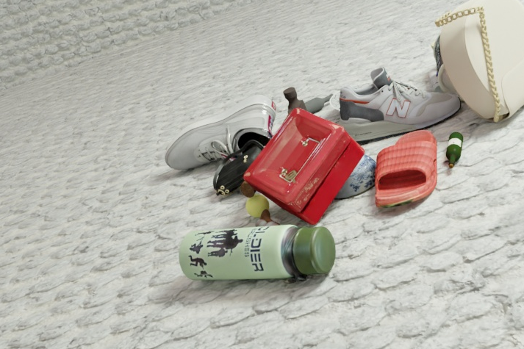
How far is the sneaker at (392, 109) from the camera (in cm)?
127.6
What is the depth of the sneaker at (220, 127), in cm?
140.2
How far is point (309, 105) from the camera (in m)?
1.50
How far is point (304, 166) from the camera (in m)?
1.05
